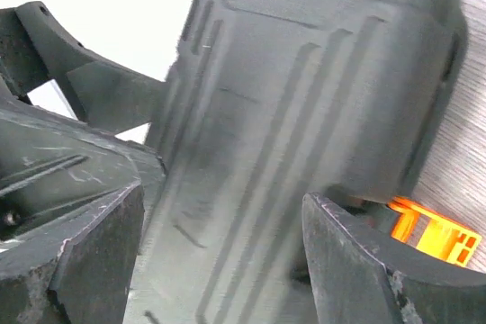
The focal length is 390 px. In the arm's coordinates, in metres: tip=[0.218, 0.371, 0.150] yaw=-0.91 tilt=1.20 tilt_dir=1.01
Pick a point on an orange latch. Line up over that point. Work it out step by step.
Orange latch: at (447, 242)
Going straight down, the gripper lands at: (276, 202)
Error right in the picture: about 0.053 m
Error up in the picture: about -0.018 m
Picture right, in the arm's axes = (cos(yaw), sin(yaw)) = (cos(-0.91), sin(-0.91)) = (0.614, -0.790)
Picture up, in the arm's axes = (-sin(yaw), cos(yaw)) = (0.790, 0.614)
Move = error right * picture right + error up * picture up = 0.053 * (0.614, -0.790) + (-0.018) * (0.790, 0.614) = (0.018, -0.053) m
New position = tip + move = (0.218, 0.371) + (0.018, -0.053) = (0.236, 0.318) m
Length of the move = sqrt(0.018^2 + (-0.053)^2) = 0.056 m
Lined up already (within 0.02 m)? 0.056 >= 0.02, so no
